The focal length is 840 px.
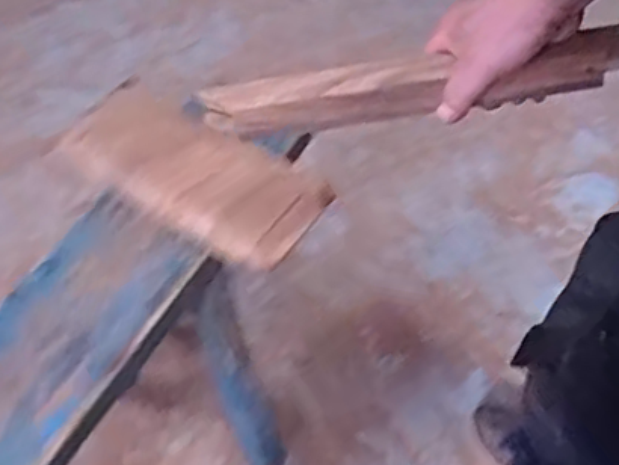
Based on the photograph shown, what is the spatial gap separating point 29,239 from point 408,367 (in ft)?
2.249

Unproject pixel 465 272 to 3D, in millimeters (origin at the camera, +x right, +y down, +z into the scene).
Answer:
(271, 69, 1464)

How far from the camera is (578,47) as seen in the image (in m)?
0.616

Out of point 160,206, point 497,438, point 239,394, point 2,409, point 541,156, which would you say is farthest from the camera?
point 541,156

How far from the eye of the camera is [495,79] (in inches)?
23.89

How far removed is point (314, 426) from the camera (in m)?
1.275

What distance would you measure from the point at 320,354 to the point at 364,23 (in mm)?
857

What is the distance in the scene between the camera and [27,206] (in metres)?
1.491

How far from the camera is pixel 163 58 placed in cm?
173.9

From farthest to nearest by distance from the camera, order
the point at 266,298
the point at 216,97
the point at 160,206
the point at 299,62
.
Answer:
the point at 299,62 → the point at 266,298 → the point at 160,206 → the point at 216,97

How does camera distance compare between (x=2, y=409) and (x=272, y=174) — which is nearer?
(x=2, y=409)

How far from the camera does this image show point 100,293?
81.5 cm

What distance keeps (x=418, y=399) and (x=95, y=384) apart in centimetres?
66.5

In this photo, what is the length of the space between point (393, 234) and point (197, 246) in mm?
700

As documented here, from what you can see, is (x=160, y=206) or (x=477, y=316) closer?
(x=160, y=206)

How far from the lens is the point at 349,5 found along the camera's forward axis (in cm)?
187.7

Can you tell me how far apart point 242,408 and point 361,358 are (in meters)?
0.318

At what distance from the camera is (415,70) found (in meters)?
0.629

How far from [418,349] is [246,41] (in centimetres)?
79.1

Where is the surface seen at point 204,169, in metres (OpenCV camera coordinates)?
(-0.114, -0.068, 0.917)

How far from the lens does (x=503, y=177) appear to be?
5.252ft

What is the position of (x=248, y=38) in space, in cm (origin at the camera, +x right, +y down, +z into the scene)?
(-13.0, -41.4, 179.2)

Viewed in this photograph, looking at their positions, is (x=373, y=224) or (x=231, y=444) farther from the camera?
(x=373, y=224)
